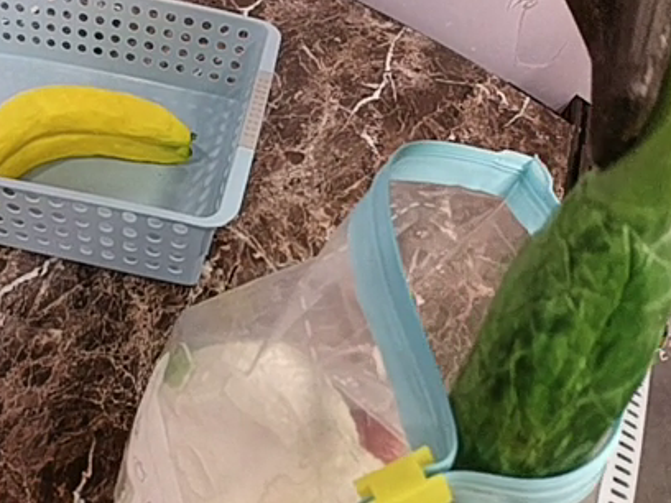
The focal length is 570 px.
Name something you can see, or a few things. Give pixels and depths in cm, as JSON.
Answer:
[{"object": "limp bag", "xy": [247, 449], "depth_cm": 14.3}, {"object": "firm cucumber", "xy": [574, 318], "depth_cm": 6.9}]

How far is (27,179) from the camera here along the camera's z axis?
367 millimetres

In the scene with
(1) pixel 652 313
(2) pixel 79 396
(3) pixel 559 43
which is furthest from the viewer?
(3) pixel 559 43

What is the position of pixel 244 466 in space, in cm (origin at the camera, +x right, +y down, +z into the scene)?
(-2.4, 5.7, 14.2)

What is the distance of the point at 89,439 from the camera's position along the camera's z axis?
0.948 feet

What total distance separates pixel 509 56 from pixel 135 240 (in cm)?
55.3

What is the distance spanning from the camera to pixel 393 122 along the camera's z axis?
52.4 cm

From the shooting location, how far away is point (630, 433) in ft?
1.33

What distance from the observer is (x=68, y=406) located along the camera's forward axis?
295 millimetres

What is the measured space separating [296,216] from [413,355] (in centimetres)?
33.3

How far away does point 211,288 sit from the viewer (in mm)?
368

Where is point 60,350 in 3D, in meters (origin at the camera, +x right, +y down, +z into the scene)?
(-0.168, 0.058, 0.312)

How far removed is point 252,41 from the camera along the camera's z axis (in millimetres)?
421

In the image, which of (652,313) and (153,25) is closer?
(652,313)

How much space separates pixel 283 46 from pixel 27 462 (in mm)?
441

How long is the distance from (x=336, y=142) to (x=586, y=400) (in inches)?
16.84

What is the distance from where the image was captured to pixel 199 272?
13.63 inches

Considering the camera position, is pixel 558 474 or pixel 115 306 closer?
pixel 558 474
